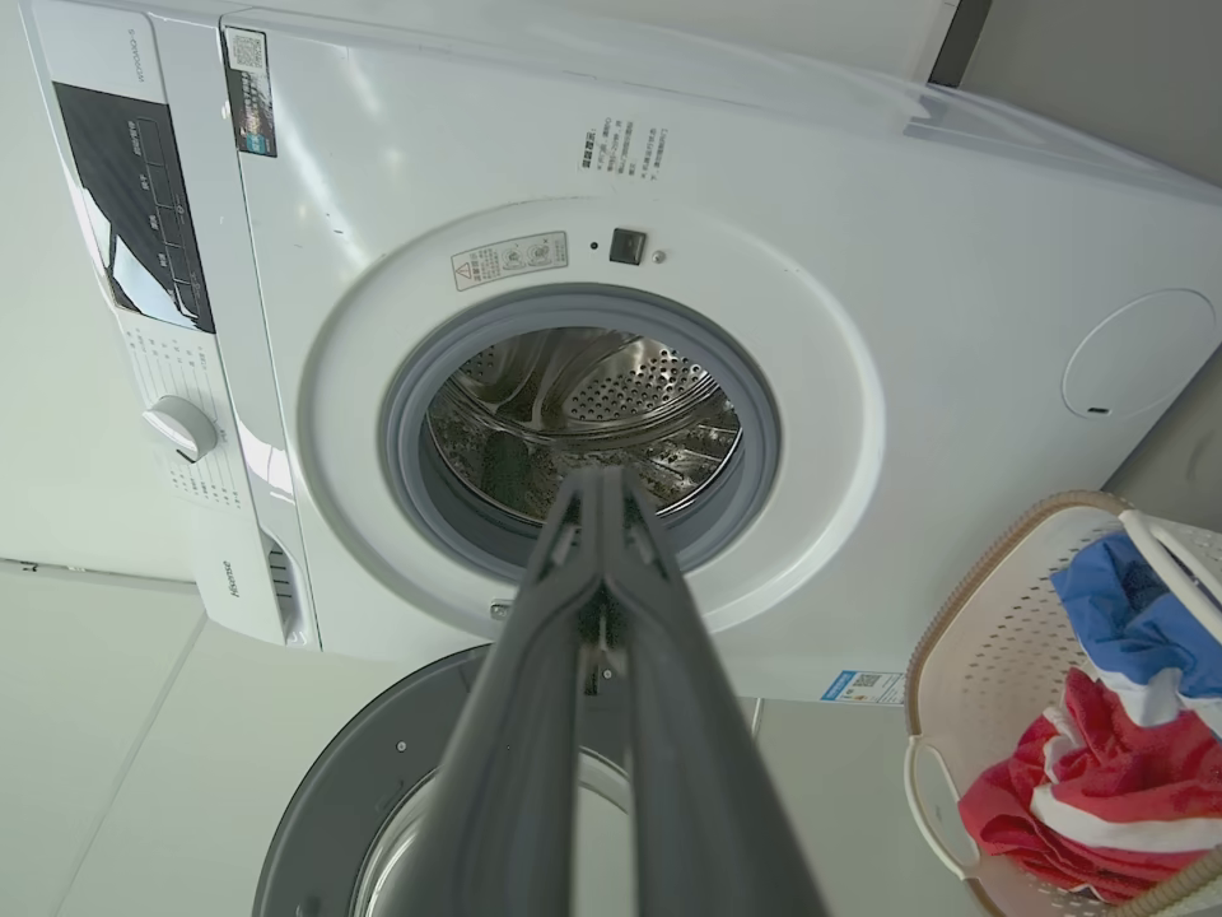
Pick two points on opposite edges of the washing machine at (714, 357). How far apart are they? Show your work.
True size ≈ 79.7 cm
Edges: (97, 298), (1169, 402)
Size in pixels = sqrt((1169 - 97)^2 + (402 - 298)^2) = 1077 px
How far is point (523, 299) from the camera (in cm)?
44.6
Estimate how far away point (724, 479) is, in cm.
60.0
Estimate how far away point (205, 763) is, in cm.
115.9
